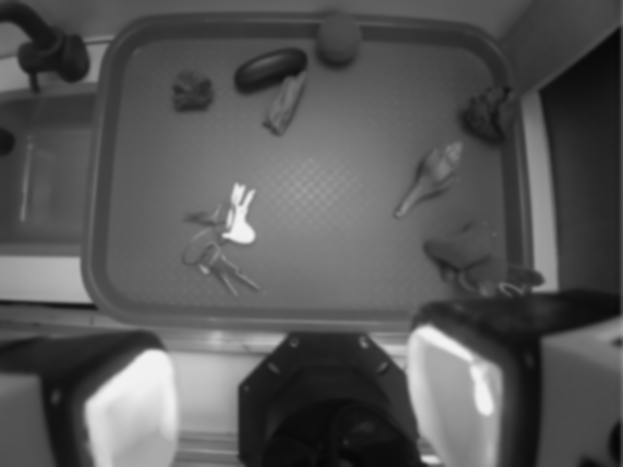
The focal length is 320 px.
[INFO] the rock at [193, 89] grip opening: 38 millimetres
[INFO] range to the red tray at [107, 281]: 299 millimetres
